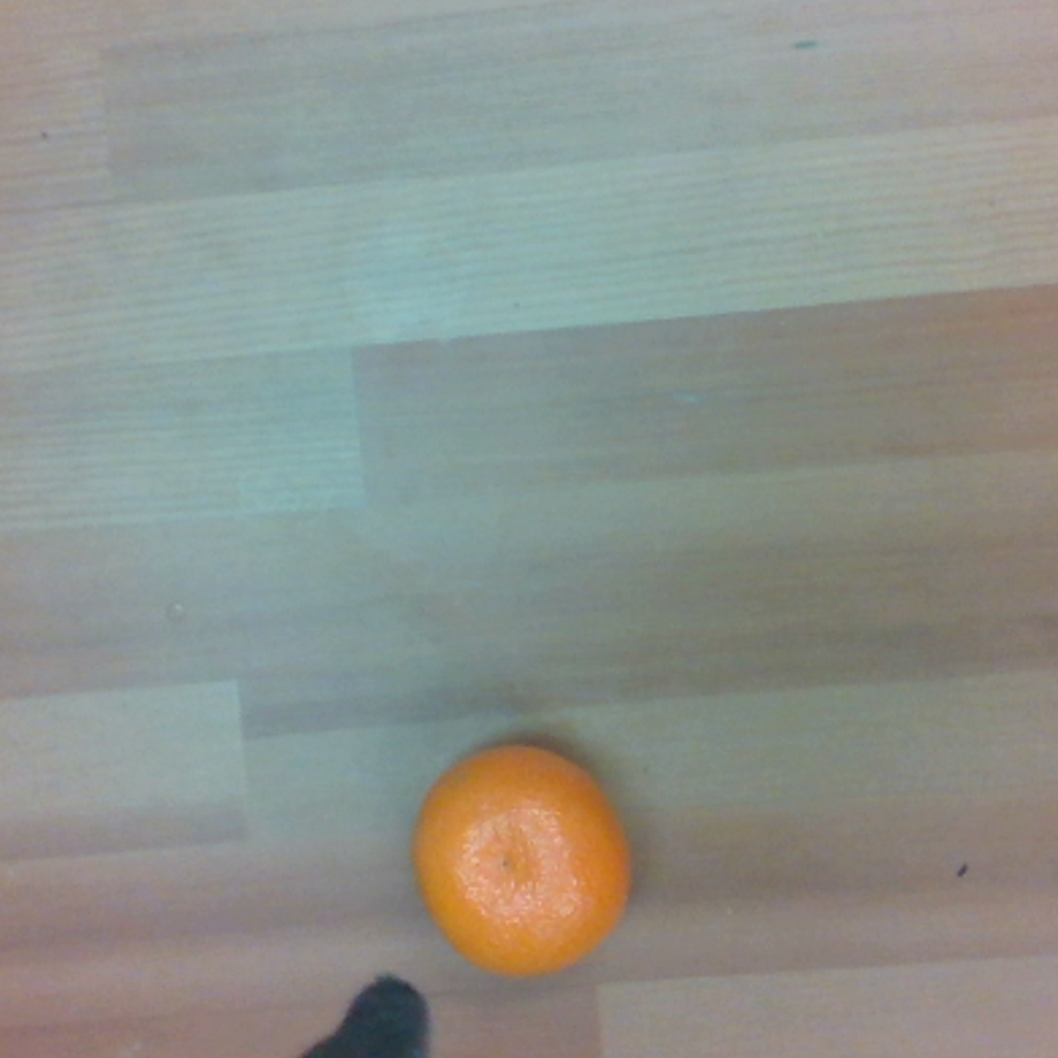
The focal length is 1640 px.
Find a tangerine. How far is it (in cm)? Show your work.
Pixel: (518, 845)
Edges: (470, 756), (572, 961)
Size in the image = √((572 − 470)² + (961 − 756)²) = 229 px
Real size ≈ 5.3 cm
Distance from the camera = focal length × real size / size in the image = 1640 × 5.3 / 229 = 38.0 cm
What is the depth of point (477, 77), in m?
0.425
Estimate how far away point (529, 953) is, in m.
0.386
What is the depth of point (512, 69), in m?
0.425
